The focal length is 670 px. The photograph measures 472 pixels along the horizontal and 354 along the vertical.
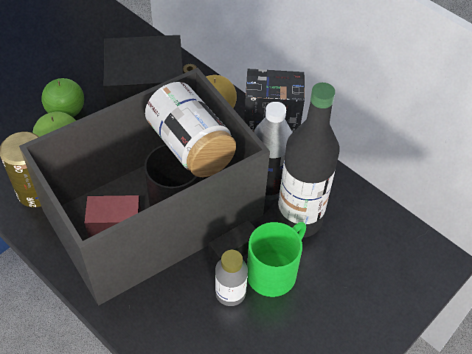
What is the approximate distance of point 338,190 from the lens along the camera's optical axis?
3.730 ft

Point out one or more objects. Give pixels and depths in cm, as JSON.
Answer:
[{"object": "block", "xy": [109, 212], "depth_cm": 104.3}, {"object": "jar", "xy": [190, 129], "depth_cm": 94.8}]

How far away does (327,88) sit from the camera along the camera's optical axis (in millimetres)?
863

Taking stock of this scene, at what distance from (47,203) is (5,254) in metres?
1.224

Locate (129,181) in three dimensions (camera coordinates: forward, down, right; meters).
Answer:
(1.134, 0.007, -0.180)

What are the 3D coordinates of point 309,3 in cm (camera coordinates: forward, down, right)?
(146.5, -38.0, 16.0)

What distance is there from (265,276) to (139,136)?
1.030 ft

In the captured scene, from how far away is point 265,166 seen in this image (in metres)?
0.991

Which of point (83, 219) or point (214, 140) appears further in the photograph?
point (83, 219)

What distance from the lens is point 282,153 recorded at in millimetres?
1024

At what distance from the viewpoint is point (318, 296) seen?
1019 millimetres

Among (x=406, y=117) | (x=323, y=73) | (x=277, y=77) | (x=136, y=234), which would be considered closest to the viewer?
(x=136, y=234)

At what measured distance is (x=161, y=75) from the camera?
1162mm

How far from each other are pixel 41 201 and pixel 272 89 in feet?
1.317

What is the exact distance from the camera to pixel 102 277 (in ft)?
3.117

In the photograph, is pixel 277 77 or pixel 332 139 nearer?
pixel 332 139

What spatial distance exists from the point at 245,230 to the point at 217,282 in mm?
108

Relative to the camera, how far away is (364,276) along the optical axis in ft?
3.416
